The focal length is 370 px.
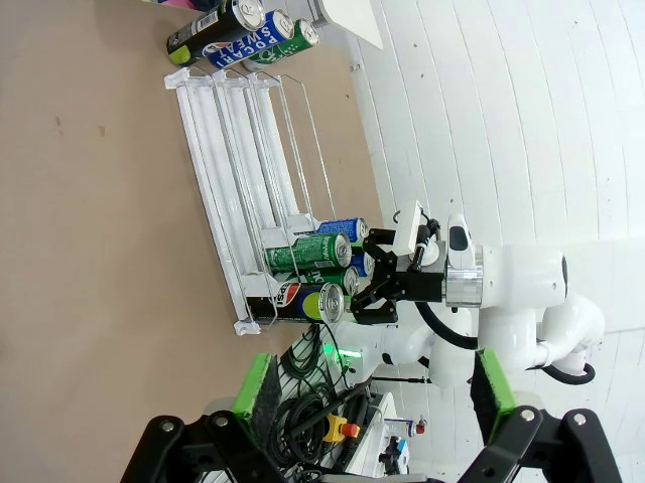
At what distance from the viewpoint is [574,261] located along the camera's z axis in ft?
5.36

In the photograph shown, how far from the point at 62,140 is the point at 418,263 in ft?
1.45

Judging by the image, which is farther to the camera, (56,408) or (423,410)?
(423,410)

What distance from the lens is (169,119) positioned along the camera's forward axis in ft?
1.42

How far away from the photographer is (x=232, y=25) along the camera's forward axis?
373 millimetres

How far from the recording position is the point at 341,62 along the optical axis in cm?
93.7

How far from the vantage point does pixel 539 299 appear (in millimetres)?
418

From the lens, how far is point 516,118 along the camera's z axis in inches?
61.49

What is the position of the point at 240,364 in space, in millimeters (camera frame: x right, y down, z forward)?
(-121, 179, 520)

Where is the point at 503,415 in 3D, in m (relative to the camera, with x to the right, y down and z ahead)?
(0.056, 0.052, 0.094)

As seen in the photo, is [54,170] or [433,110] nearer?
[54,170]

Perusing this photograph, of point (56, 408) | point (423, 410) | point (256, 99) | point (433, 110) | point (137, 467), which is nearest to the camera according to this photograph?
point (137, 467)

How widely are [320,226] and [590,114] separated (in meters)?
1.66

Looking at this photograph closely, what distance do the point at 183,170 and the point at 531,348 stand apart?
547 mm

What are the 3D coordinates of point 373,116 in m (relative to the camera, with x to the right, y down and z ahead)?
(0.288, -0.710, 1.903)

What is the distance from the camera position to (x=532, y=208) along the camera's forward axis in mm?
1662

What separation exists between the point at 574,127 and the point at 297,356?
1.67 m

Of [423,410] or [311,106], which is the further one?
[423,410]

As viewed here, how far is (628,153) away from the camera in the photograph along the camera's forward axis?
133.2 cm

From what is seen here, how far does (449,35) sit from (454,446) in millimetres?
2725

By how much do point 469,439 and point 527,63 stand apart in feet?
8.10

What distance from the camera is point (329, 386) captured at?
100.8 centimetres

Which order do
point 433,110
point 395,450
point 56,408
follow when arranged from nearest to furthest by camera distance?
point 56,408 < point 395,450 < point 433,110
